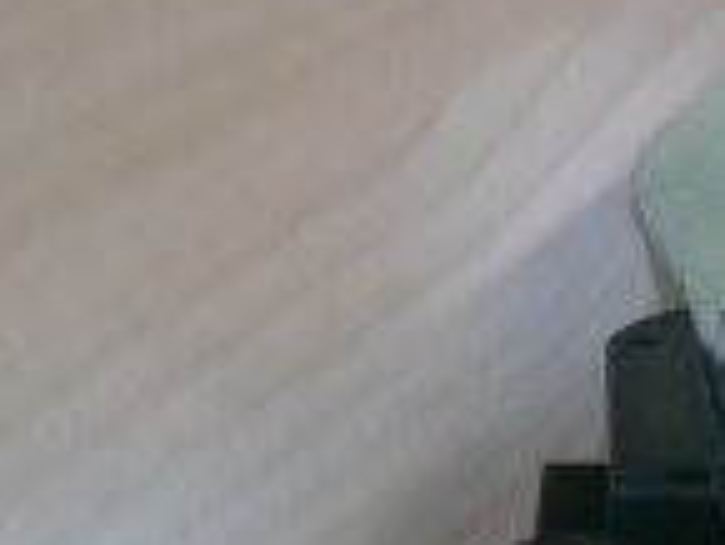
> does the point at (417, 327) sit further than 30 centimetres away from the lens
no
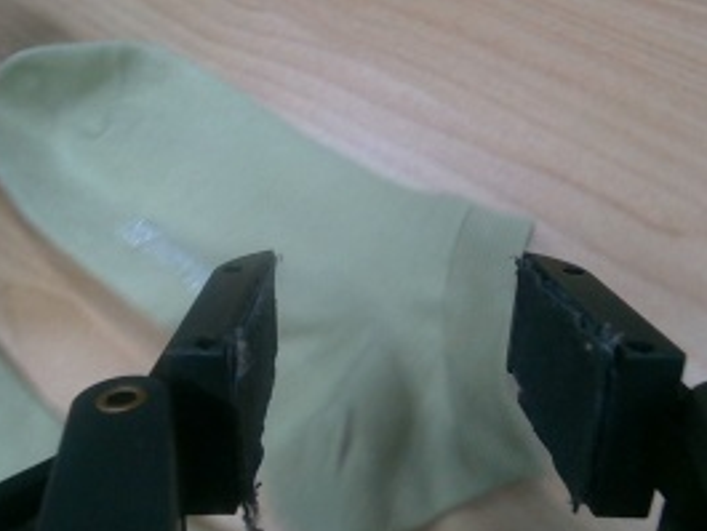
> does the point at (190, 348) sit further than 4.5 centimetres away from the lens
yes
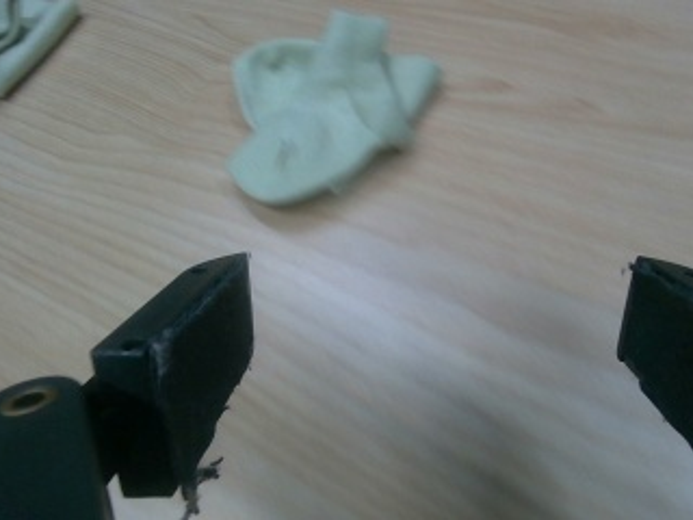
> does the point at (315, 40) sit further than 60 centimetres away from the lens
no
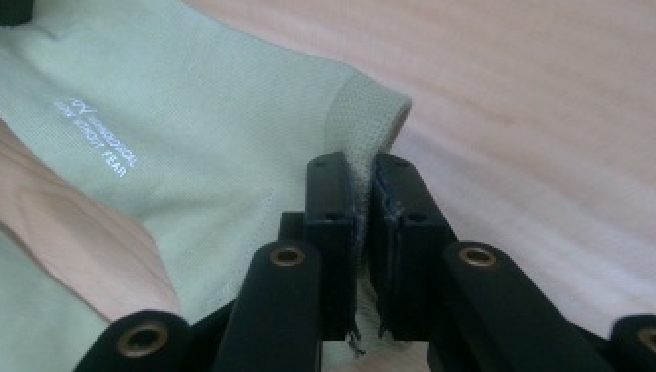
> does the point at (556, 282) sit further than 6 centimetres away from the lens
yes
